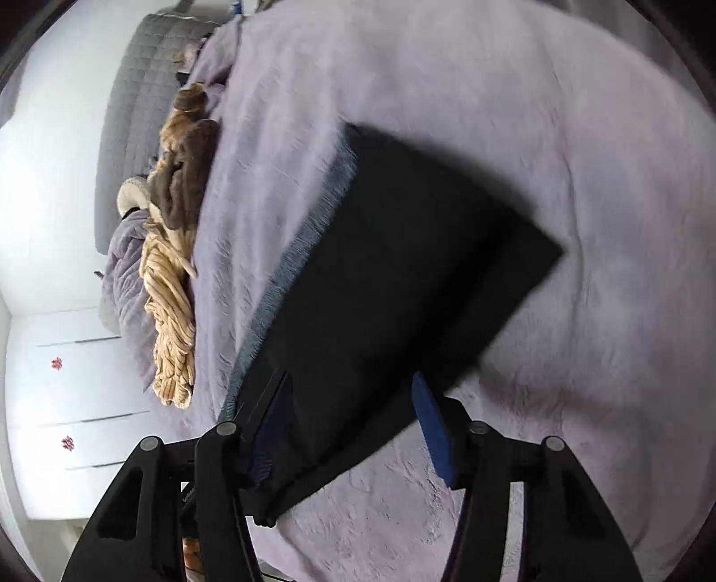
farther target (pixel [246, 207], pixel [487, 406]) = Pixel [246, 207]
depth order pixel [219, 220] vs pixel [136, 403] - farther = Pixel [136, 403]
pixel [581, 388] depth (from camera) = 9.1 cm
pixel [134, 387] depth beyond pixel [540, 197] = 159.4 cm
